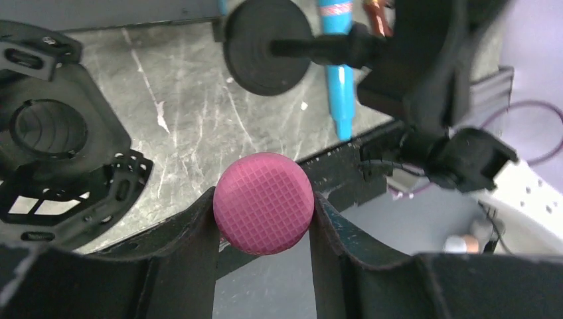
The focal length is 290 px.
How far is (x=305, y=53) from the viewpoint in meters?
0.252

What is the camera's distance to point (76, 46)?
0.124m

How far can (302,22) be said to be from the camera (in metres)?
0.328

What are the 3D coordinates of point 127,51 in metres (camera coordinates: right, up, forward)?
(-0.148, 0.106, 0.274)

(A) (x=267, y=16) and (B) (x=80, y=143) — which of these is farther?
(A) (x=267, y=16)

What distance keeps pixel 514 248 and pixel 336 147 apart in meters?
0.580

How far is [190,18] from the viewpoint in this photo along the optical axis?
234 mm

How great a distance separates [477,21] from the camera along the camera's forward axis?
12.8 centimetres

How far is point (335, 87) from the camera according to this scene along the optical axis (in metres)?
0.366

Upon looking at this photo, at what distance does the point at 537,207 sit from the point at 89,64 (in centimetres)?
51.9

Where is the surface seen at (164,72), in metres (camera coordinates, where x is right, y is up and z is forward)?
(-0.120, 0.091, 0.295)

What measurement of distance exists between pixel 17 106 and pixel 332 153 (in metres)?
0.356

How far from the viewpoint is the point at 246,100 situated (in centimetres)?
34.4

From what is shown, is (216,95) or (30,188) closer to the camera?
(30,188)

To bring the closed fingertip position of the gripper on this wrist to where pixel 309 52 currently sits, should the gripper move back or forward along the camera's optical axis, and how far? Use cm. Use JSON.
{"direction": "forward", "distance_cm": 9.6}

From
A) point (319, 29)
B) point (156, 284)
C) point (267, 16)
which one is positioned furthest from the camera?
point (319, 29)

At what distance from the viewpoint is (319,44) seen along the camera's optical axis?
0.228 metres

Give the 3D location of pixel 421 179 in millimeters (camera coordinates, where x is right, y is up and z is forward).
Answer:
(270, -34, 548)

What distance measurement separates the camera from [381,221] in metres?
0.542

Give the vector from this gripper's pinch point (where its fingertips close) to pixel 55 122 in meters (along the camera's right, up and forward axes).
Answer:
(-0.118, 0.039, 0.007)

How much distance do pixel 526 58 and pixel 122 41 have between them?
0.675 m

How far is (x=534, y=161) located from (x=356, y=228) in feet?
2.337

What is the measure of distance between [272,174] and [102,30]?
0.817 ft

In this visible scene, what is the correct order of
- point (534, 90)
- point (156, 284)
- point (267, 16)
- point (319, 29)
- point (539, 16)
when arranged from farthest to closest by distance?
point (534, 90)
point (539, 16)
point (319, 29)
point (267, 16)
point (156, 284)

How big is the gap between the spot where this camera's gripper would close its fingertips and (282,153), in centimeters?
24.6

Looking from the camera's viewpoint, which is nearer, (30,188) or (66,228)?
(66,228)

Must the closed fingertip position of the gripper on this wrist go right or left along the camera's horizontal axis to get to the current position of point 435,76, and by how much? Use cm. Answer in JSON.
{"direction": "right", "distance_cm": 7.8}
